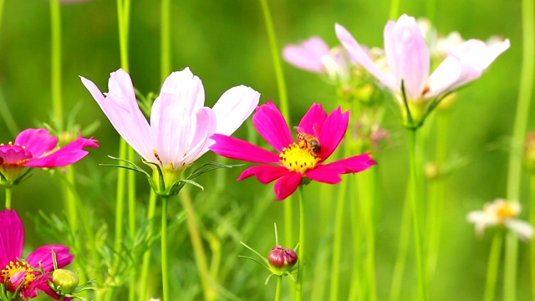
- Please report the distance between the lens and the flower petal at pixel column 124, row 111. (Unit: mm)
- 433 millimetres
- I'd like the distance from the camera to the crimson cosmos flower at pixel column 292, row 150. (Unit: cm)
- 45.9 centimetres
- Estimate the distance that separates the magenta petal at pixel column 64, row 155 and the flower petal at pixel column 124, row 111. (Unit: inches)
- 1.3 inches
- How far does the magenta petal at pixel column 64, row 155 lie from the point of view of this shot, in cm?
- 45.1 centimetres
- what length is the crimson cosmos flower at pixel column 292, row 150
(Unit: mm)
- 61 millimetres
